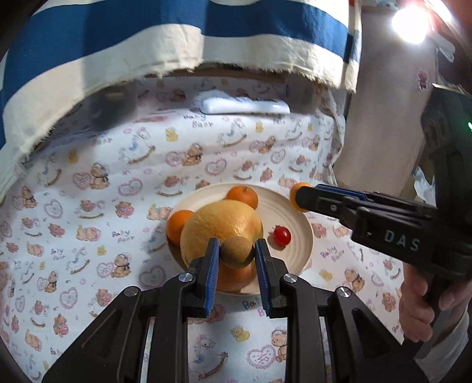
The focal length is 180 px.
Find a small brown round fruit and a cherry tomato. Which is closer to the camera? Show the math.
Small brown round fruit: pixel (236, 250), depth ≈ 11.6 cm
Cherry tomato: pixel (282, 235), depth ≈ 22.6 cm
Comparison: 11.6 < 22.6
Answer: small brown round fruit
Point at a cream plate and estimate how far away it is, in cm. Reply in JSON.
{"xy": [305, 236], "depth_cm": 23.2}
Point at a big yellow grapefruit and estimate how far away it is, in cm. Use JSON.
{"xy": [221, 227], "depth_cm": 14.0}
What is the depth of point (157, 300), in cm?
6.7
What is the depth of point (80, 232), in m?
0.203
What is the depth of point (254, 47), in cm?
19.2
